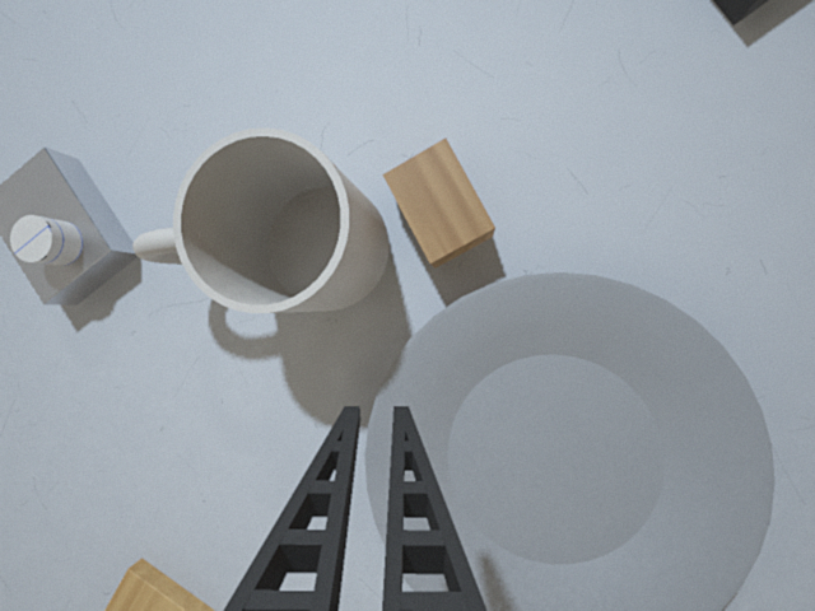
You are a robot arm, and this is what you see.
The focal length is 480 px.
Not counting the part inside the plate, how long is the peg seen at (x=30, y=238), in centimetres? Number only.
2
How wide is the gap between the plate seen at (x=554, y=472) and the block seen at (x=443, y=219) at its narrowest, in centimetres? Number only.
2
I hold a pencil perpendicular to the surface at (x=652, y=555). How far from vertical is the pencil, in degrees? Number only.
24
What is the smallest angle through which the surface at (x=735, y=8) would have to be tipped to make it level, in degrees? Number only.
90
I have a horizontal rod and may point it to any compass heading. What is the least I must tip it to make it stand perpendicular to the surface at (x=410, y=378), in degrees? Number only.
68
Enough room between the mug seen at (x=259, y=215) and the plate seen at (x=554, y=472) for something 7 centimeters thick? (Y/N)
N.
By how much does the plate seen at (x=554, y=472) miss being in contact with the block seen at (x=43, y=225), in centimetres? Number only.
16
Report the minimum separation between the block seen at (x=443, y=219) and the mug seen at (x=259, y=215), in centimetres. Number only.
1
